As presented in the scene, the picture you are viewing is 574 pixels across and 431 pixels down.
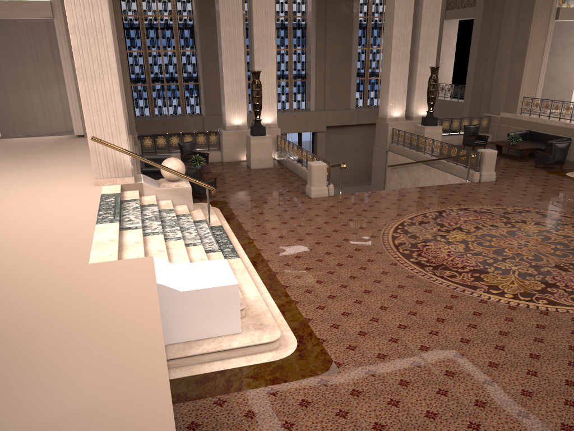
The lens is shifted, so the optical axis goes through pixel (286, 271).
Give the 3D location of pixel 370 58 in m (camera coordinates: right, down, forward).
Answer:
(4.07, -10.38, 23.96)

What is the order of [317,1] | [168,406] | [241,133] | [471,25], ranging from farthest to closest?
[471,25] > [317,1] > [241,133] > [168,406]

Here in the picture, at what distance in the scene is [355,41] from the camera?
22854 millimetres

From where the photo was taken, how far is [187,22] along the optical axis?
21.1m

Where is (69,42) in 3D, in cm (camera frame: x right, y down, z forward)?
(-616, -649, 1396)

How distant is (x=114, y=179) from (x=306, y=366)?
19.7ft

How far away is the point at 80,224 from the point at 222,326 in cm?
306

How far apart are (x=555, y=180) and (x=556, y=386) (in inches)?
396

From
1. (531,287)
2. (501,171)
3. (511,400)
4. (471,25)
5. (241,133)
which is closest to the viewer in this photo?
(511,400)

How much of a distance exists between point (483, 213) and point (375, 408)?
7.31 meters

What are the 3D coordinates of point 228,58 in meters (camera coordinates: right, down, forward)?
(-1.80, -6.62, 15.32)

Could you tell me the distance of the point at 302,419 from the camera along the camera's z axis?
485 cm

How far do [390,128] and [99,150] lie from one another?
442 inches

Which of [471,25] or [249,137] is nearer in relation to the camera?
[249,137]

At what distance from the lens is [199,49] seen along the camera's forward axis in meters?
21.1

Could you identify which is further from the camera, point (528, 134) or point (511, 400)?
point (528, 134)

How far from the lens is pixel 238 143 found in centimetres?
1612

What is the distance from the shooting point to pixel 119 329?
15.0 ft

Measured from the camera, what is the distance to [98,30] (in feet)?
28.1

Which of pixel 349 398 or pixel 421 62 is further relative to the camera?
pixel 421 62

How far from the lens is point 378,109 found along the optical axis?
2410 cm

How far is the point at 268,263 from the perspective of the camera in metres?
8.43

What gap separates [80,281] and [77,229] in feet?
6.40
